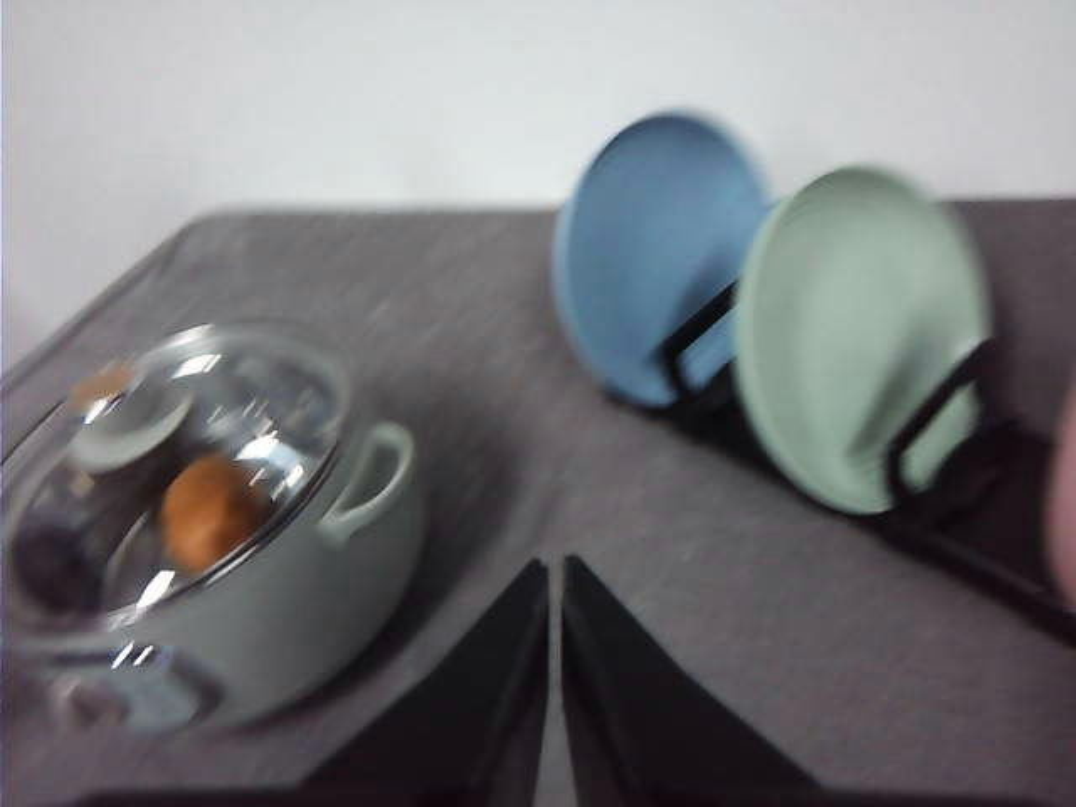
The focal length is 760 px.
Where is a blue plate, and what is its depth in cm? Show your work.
Position in the image: (659, 222)
Opposite edges: (586, 366), (710, 125)
Size in pixels = sqrt((710 - 586)**2 + (366 - 125)**2) = 271 px
True size ~ 18.7 cm
Depth = focal length * true size / size in pixels = 760 * 18.7 / 271 = 52.4 cm
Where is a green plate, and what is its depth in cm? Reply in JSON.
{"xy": [861, 295], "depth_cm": 46.9}
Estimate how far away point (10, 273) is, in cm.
139.7
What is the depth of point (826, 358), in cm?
45.6
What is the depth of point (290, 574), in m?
0.40
